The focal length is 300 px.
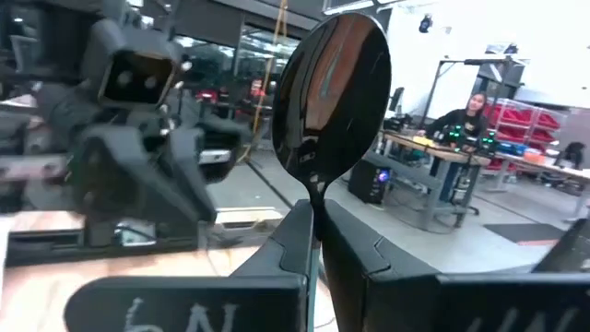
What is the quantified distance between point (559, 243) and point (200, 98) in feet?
13.096

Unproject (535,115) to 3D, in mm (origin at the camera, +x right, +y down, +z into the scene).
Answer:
(3817, -752, 4676)

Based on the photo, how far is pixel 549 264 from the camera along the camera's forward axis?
2.234m

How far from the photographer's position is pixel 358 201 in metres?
3.620

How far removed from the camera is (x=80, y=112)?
190 millimetres

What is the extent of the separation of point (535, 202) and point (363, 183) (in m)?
3.504

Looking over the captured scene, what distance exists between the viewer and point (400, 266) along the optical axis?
62mm

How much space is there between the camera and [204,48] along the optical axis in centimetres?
400.9

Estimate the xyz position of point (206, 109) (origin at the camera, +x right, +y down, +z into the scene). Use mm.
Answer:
(-1189, -747, 4129)

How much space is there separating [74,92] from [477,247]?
3469 mm

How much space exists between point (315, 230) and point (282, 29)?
4909 millimetres

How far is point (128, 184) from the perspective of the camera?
16.9 cm

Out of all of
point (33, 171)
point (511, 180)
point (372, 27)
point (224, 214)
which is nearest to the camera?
point (372, 27)

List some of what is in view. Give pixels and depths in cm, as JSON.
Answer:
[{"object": "dark spoon", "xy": [333, 92], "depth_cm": 10.2}]

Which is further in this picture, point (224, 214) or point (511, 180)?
point (511, 180)

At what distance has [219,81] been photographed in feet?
13.650

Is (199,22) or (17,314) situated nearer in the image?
(17,314)

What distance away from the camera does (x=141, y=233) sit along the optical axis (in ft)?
1.783
